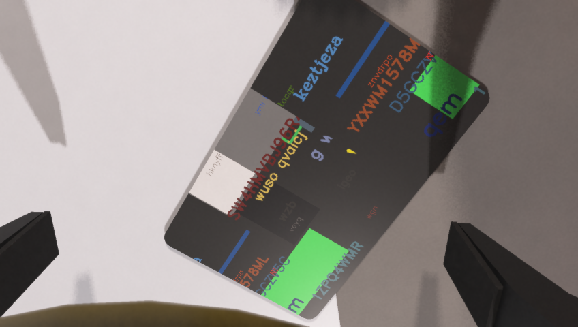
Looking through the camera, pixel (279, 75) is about 10.8 centimetres away.
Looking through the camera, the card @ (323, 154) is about 11.5 centimetres away.
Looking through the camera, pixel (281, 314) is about 13.5 centimetres away.
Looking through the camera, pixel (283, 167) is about 11.6 centimetres away.
